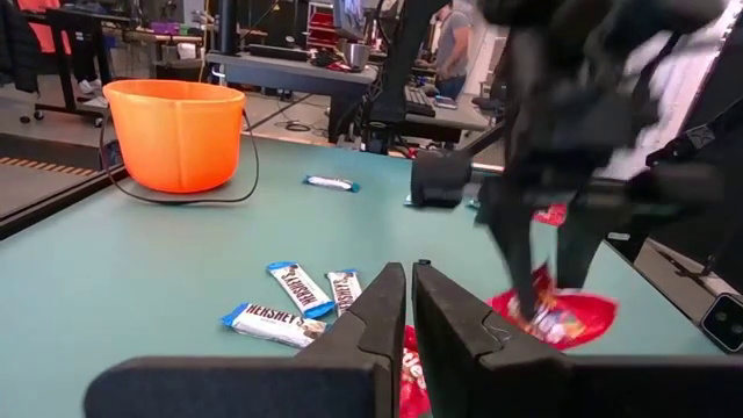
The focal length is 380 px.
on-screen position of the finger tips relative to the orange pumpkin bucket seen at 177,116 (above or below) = below
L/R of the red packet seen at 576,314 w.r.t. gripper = right
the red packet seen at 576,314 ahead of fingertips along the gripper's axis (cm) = 9.2
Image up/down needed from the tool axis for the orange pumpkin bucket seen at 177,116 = up
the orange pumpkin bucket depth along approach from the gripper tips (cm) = 36.8
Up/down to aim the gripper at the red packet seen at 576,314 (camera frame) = down
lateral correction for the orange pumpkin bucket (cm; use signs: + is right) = -25.1
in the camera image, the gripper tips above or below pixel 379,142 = below
